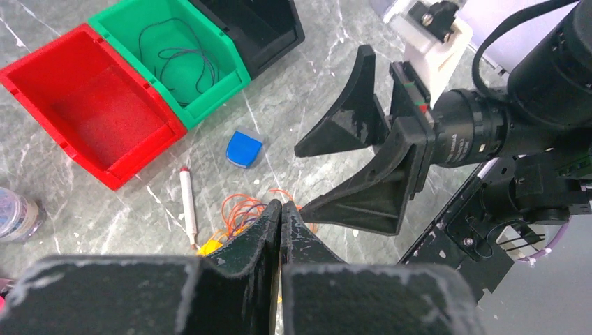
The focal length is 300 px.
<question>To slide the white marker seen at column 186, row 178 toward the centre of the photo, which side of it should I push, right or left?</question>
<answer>left</answer>
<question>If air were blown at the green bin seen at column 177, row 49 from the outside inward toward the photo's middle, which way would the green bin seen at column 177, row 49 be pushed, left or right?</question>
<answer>right</answer>
